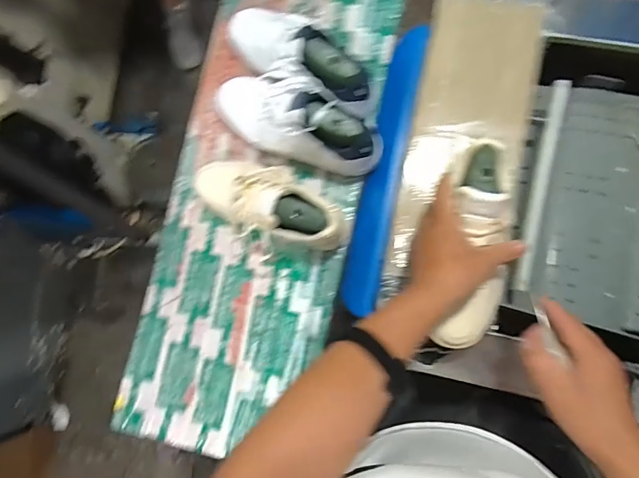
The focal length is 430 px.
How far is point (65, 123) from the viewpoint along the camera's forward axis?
0.872 meters

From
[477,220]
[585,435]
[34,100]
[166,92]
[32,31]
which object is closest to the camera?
[585,435]

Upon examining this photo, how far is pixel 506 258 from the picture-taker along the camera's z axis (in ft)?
1.623

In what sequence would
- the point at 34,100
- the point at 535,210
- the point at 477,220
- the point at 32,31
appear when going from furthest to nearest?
the point at 32,31, the point at 34,100, the point at 535,210, the point at 477,220

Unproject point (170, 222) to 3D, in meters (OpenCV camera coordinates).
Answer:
(-0.259, -0.028, 0.748)

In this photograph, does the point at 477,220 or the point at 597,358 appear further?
the point at 477,220

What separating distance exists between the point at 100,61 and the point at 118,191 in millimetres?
551

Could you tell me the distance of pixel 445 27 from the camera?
2.169 feet

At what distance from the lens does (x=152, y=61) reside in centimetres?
145.2

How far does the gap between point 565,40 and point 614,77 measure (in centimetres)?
9.9

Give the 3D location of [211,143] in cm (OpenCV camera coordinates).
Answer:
(-19.0, -16.7, 75.4)

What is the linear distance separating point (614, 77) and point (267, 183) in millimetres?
548

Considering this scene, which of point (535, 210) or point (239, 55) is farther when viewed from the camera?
point (239, 55)

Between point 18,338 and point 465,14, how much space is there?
1.470 metres

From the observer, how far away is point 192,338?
723 mm

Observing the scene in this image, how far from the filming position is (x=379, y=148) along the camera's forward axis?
0.675 m

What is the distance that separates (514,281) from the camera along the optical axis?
0.639 m

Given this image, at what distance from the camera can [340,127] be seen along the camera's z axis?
0.614 metres

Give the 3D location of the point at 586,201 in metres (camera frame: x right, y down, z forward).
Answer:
(0.410, -0.057, 0.653)

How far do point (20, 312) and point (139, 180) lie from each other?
26.10 inches

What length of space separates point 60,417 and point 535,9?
173.0 cm

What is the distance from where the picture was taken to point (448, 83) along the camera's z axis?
67.2 cm

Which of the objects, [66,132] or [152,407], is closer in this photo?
[152,407]
